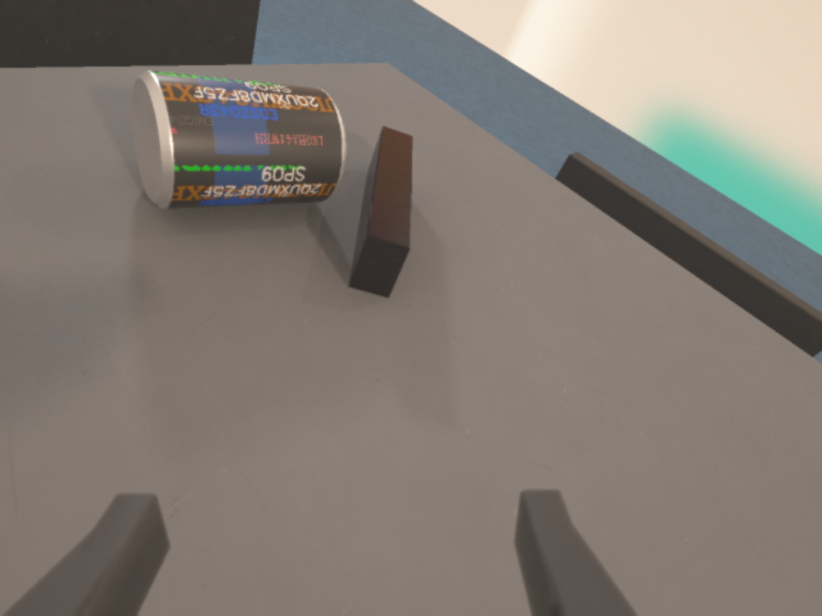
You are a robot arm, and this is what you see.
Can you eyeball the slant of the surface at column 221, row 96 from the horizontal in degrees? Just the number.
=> 17
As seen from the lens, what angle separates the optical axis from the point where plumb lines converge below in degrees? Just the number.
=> 50
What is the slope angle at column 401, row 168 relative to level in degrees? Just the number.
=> 0
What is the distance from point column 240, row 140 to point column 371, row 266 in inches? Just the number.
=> 3.9
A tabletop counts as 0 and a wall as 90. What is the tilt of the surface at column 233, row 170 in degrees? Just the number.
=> 81
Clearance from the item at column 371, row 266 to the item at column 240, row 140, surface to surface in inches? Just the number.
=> 0.8
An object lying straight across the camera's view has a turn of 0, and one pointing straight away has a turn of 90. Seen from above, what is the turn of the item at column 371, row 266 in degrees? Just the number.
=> 89
